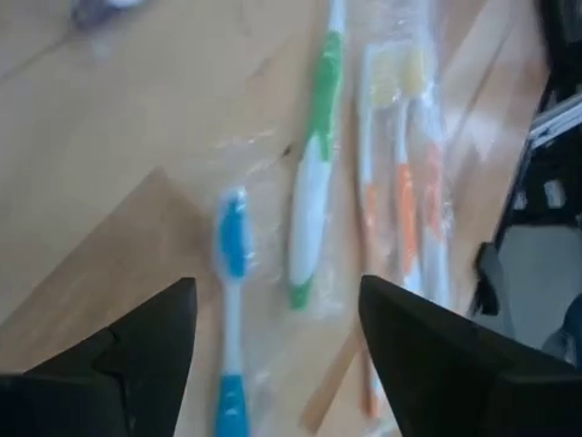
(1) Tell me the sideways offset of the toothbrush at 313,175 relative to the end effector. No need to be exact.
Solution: 18 millimeters to the right
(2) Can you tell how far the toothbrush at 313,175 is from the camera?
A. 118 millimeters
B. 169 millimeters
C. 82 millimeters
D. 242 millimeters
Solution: B. 169 millimeters
